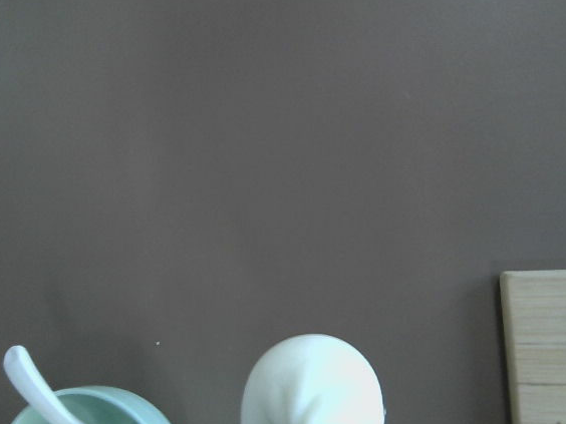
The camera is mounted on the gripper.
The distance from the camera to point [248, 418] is 0.15 m.
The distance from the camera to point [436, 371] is 0.29 m.
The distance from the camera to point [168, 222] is 0.35 m.
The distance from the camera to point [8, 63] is 0.39 m.
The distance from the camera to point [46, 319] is 0.37 m.
